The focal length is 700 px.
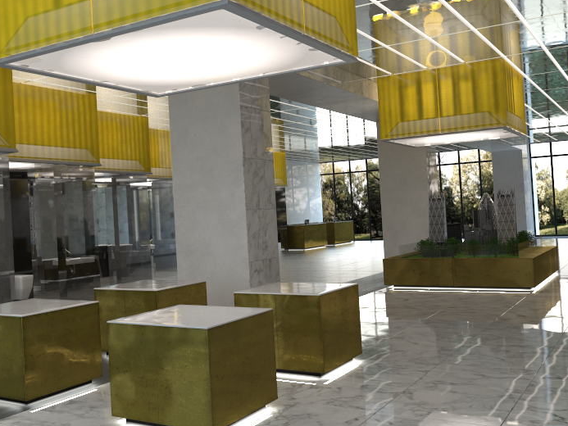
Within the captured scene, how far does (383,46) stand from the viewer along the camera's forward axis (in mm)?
16872

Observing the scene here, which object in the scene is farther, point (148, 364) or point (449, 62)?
point (449, 62)

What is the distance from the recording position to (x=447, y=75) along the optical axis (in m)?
20.0

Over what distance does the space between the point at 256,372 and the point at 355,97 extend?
44.4 ft

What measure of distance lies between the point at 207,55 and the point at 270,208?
6.70 metres

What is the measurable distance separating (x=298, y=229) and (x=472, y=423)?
118 ft

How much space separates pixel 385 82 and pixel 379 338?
966cm

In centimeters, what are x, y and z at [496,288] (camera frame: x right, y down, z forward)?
(533, 198, 2039)

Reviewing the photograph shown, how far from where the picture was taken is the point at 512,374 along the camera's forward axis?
33.6 ft

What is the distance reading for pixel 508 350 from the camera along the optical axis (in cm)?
1196

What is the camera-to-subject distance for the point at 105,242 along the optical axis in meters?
27.8

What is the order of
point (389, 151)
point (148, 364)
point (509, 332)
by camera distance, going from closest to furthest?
point (148, 364), point (509, 332), point (389, 151)

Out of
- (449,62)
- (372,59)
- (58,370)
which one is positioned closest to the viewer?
(58,370)

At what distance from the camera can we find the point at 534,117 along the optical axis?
34.3 meters

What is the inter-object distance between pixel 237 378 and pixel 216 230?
654 centimetres

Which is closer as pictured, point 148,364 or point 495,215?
point 148,364

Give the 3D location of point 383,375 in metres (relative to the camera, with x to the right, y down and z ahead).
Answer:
(1.27, 2.20, 10.14)

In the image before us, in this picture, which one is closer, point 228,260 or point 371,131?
point 228,260

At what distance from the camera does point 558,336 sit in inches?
518

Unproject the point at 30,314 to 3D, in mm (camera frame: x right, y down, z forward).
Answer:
(-3092, 1281, 8253)

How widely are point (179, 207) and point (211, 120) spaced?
188 centimetres

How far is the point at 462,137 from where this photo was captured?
70.7ft

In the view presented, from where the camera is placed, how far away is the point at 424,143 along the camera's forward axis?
2289 centimetres
